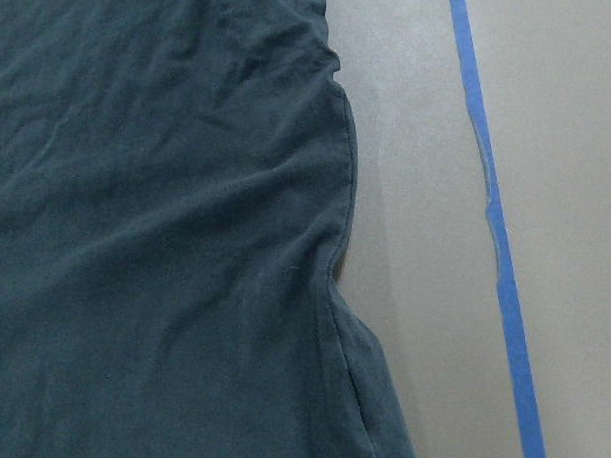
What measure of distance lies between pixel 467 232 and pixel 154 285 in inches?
6.67

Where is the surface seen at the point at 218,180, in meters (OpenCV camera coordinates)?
(-0.049, -0.027, 0.309)

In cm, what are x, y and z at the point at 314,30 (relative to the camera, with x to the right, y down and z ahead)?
(0.6, -11.8, 32.6)

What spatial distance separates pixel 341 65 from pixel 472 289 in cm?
15.6

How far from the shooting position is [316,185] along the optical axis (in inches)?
11.72

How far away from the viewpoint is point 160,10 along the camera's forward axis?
14.04 inches

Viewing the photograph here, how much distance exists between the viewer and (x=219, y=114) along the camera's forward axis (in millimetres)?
326

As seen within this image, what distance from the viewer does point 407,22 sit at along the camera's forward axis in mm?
343

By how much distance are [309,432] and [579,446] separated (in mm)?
125

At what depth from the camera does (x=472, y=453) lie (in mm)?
252

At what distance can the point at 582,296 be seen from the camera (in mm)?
274

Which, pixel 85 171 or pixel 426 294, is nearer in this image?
pixel 426 294

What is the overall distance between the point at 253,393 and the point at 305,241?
0.080 metres

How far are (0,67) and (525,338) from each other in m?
0.355

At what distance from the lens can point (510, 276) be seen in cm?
28.1

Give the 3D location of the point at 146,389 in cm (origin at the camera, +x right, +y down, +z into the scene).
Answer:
(-8.0, 8.1, 27.1)

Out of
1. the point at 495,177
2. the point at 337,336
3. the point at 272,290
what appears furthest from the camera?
the point at 495,177

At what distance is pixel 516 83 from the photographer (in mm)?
321

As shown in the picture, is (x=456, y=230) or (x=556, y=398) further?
(x=456, y=230)

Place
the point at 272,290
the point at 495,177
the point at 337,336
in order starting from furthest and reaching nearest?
1. the point at 495,177
2. the point at 272,290
3. the point at 337,336

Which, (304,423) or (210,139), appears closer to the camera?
(304,423)

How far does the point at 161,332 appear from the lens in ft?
0.921

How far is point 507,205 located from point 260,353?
0.153m
